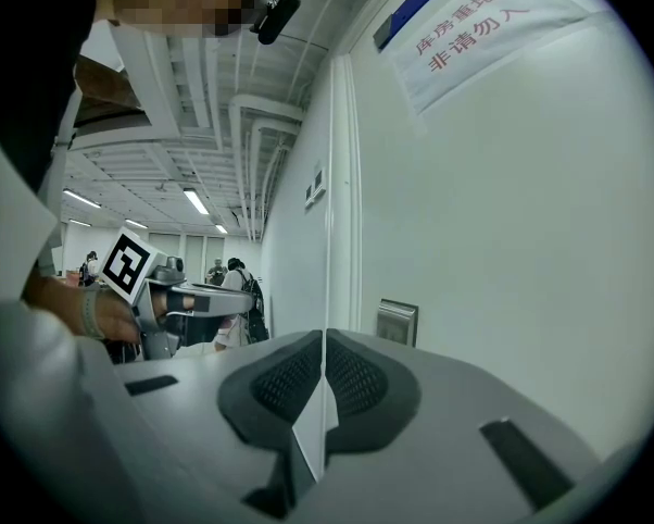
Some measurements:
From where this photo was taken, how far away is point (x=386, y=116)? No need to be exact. 24 cm.
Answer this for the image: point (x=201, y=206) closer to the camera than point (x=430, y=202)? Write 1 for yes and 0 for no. 0
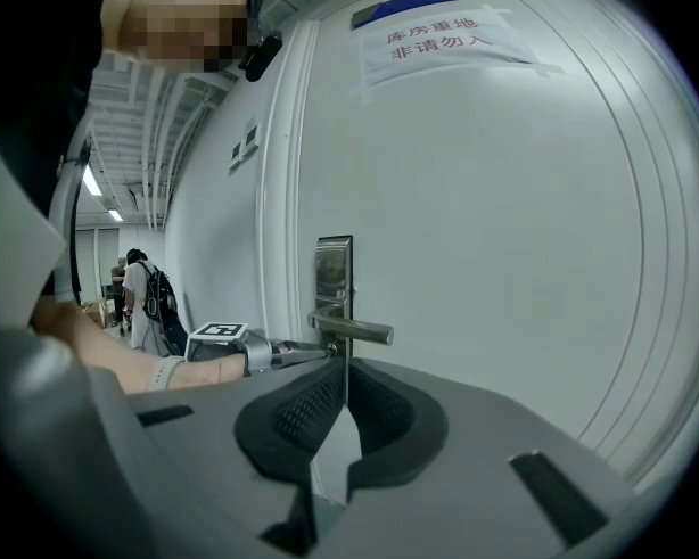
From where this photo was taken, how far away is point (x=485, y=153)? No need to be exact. 15 cm.
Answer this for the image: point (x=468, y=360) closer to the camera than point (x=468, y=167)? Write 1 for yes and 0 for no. 0
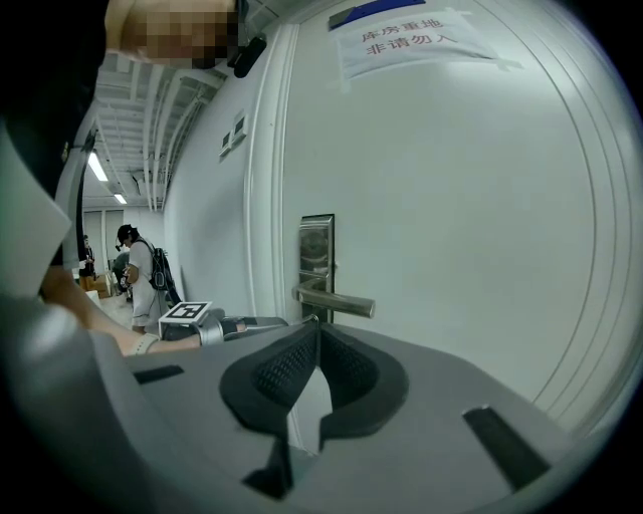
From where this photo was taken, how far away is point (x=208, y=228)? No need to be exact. 60 cm.
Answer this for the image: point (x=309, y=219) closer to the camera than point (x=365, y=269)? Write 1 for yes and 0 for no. 0
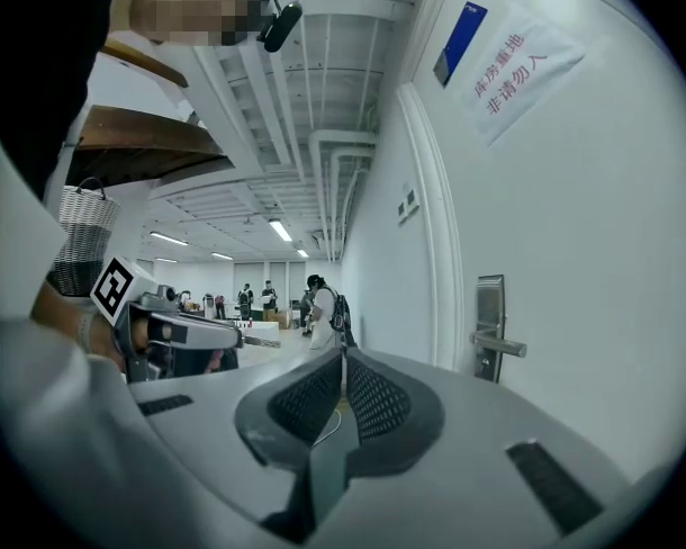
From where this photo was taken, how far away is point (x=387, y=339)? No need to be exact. 104 cm.
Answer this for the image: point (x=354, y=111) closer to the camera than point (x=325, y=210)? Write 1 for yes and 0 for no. 1
